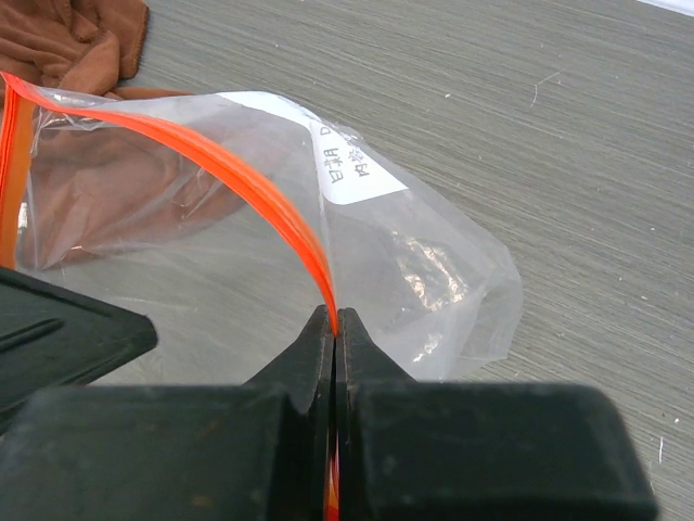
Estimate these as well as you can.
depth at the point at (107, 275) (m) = 0.354
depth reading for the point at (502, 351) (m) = 0.322
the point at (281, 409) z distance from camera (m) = 0.040
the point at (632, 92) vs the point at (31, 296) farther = point at (632, 92)
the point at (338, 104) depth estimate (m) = 0.413
